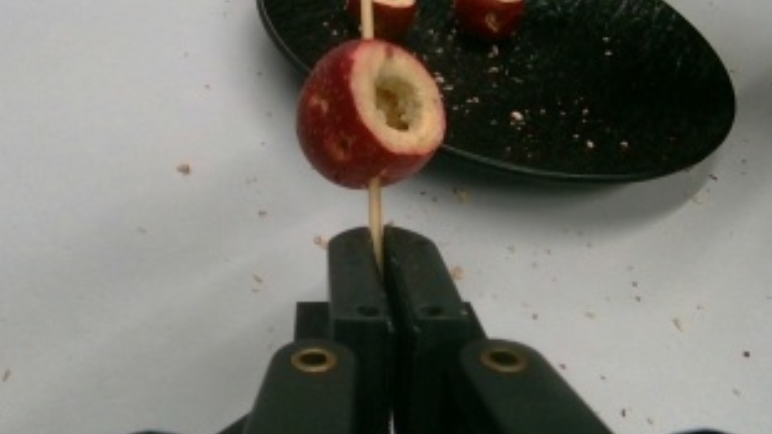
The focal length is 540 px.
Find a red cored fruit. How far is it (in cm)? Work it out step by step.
Pixel: (369, 118)
Opposite edges: (297, 114), (444, 114)
Span in pixels = 444 - 297 = 147 px
Actual span ≈ 2.5 cm
Distance = focal length * actual span / span in pixels = 540 * 2.5 / 147 = 9.2 cm
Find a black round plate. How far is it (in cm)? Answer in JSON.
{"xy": [593, 101], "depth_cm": 22.7}
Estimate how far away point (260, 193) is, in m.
0.183
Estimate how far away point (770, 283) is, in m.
0.188
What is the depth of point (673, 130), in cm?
20.8
